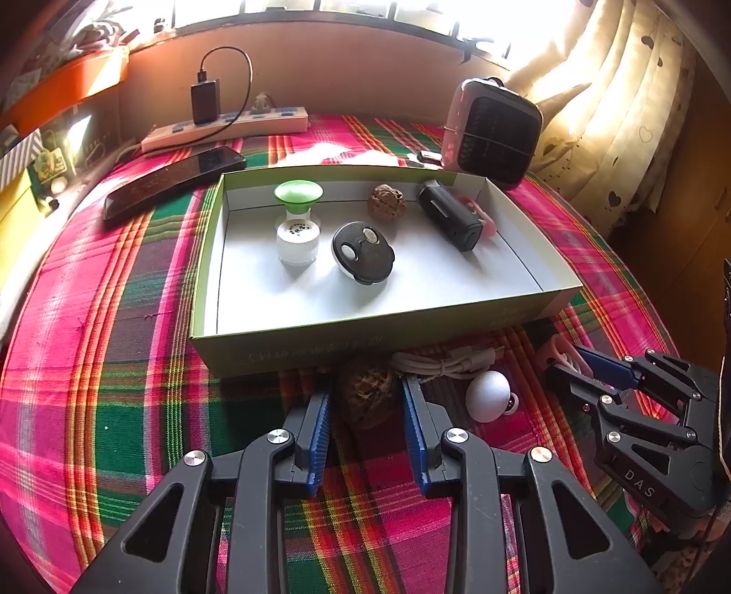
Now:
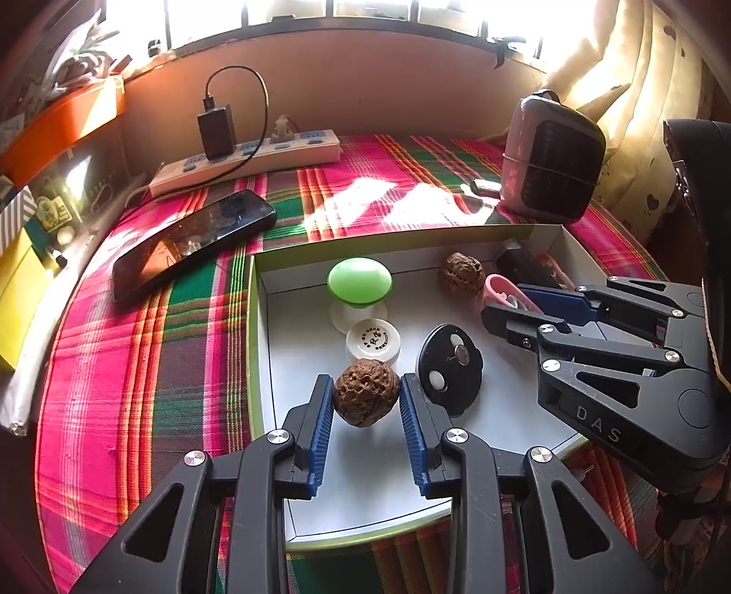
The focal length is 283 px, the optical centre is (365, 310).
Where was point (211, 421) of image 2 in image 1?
[169, 292]
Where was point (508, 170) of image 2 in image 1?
[448, 139]
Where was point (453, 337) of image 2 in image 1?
[366, 230]
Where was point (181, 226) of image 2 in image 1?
[167, 170]
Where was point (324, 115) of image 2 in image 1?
[299, 95]
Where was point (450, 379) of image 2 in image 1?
[360, 254]
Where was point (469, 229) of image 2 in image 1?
[396, 169]
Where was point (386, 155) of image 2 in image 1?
[347, 130]
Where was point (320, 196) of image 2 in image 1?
[284, 153]
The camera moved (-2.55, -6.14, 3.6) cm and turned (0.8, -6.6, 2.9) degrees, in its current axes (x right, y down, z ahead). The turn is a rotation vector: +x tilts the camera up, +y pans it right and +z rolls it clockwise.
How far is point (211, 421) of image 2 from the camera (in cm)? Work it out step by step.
Same point in image 1: (169, 292)
Lens distortion: too large to triangulate
Depth ≈ 12.3 cm
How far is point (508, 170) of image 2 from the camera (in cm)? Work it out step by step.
Same point in image 1: (448, 139)
Lens distortion: too large to triangulate
Depth ≈ 22.9 cm
